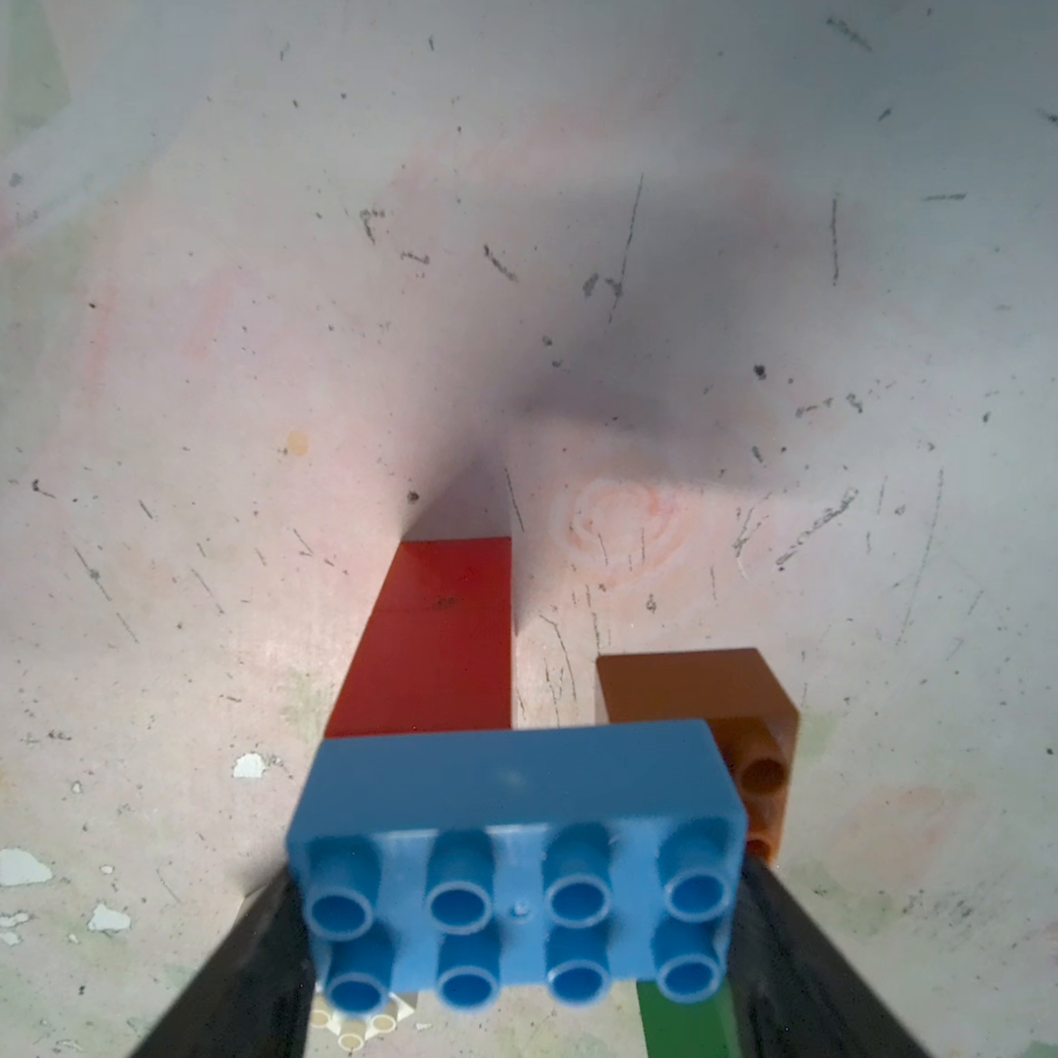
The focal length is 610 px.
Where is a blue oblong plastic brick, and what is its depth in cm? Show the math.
Pixel: (597, 815)
Edges: (296, 876), (740, 858)
Span in the image = sqrt((740 - 296)^2 + (876 - 858)^2) = 444 px
Physical span: about 5.7 cm
Distance from the camera = focal length * physical span / span in the image = 610 * 5.7 / 444 = 7.8 cm
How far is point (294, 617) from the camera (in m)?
0.184
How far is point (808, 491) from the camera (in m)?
0.168
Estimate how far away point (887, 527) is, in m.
0.171
